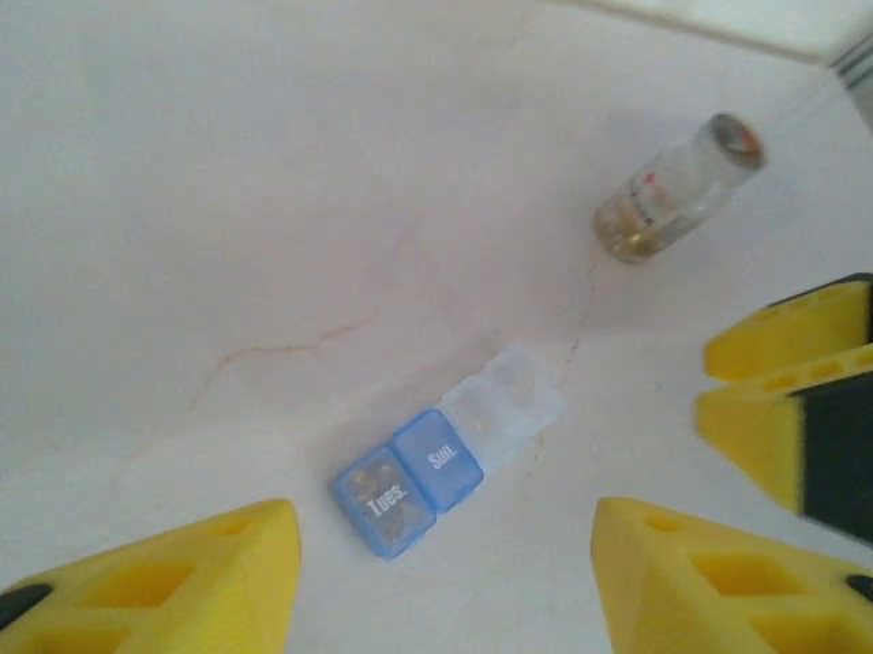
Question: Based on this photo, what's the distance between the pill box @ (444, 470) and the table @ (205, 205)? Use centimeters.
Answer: 16.9 cm

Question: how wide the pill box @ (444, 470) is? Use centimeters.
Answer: 2.7 cm

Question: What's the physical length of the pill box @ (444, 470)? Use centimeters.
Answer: 4.0 cm

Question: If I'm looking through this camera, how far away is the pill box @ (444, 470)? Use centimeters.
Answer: 22.7 cm

